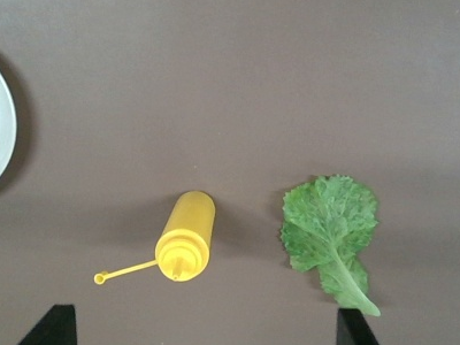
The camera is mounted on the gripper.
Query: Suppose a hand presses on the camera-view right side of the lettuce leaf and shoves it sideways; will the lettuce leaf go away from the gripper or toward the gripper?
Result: toward the gripper
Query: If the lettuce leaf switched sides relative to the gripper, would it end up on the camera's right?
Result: no
